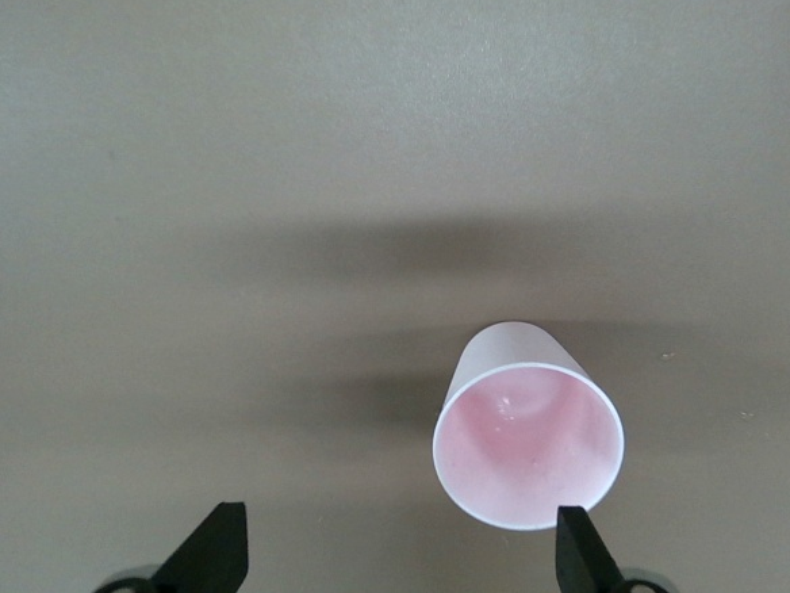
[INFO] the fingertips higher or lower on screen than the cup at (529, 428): Lower.
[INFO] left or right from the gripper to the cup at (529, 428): Right.
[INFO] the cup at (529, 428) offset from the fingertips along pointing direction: 0.110 m.
